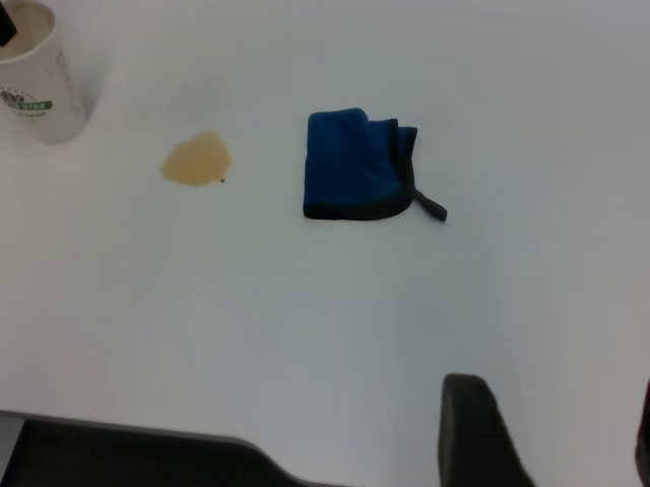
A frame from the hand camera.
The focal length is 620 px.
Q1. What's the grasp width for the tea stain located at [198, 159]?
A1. 6.9 cm

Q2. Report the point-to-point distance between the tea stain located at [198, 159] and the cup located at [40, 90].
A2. 15.2 cm

